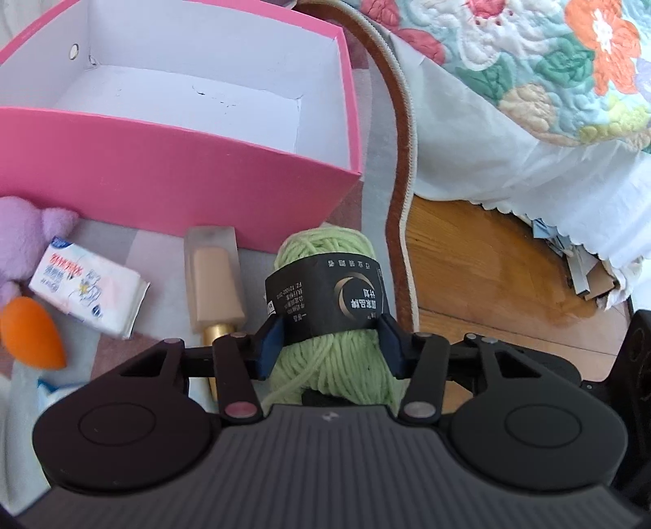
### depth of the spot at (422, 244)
33.6 centimetres

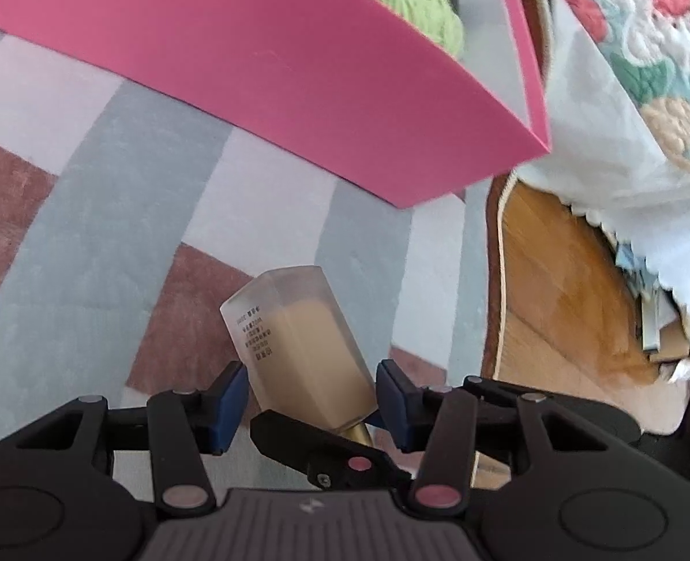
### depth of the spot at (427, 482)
6.5 centimetres

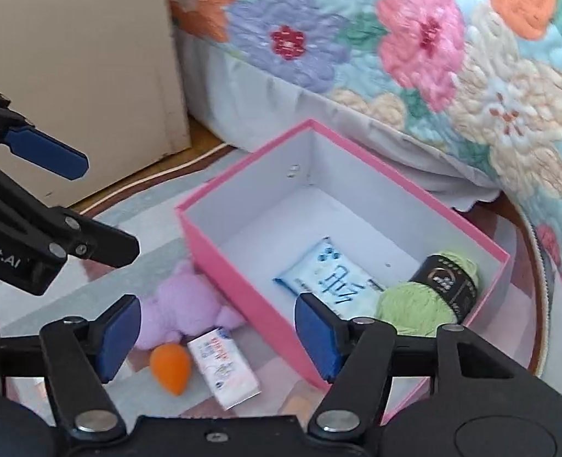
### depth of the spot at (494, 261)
37.4 centimetres

